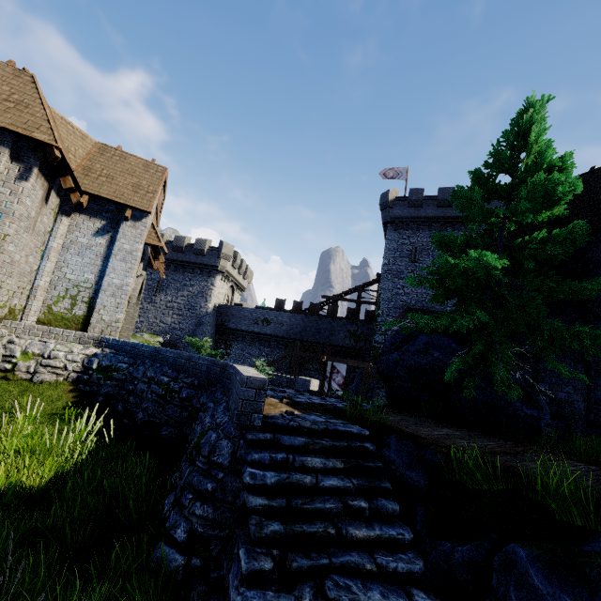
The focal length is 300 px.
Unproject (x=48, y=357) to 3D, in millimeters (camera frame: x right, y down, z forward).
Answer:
(-7788, 1755, 9281)

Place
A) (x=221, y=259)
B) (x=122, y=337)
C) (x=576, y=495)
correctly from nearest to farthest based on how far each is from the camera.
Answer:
1. (x=576, y=495)
2. (x=122, y=337)
3. (x=221, y=259)

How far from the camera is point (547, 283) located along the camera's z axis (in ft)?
24.7

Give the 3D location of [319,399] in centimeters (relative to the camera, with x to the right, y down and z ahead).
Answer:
(54, 280, 850)

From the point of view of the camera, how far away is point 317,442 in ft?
16.1

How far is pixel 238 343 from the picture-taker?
33.4 meters

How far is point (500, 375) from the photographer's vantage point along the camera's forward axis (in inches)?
254

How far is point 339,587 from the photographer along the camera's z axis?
312cm

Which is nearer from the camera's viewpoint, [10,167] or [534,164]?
[534,164]

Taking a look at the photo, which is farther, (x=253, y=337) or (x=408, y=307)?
(x=253, y=337)

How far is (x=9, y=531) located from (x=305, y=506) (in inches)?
148

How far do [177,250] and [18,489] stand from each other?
1224 inches

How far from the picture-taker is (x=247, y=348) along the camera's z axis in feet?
108

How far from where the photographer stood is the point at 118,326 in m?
12.0

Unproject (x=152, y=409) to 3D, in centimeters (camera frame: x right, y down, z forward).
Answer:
(-395, 292, 803)

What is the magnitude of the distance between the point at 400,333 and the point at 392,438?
204 inches

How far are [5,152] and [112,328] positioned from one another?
20.9 ft

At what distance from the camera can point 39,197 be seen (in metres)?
9.84

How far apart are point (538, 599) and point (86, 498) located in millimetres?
6166

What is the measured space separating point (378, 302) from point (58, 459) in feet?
83.5

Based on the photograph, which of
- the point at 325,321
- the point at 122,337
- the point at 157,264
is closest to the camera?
the point at 122,337

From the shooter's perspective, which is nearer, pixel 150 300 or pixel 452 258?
pixel 452 258

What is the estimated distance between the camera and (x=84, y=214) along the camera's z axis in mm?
12047
